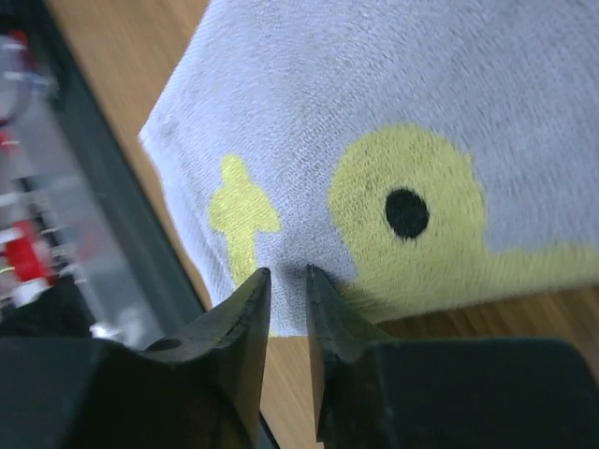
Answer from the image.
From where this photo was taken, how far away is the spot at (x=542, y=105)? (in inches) 2.7 inches
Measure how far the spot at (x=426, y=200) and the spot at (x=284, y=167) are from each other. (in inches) 2.2 inches
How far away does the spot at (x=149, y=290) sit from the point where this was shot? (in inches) 13.8 inches
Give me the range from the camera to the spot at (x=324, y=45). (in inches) 4.0 inches
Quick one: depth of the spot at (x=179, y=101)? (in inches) 6.7 inches
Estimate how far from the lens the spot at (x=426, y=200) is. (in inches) 3.7 inches
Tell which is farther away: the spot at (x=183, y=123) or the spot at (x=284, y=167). The spot at (x=183, y=123)
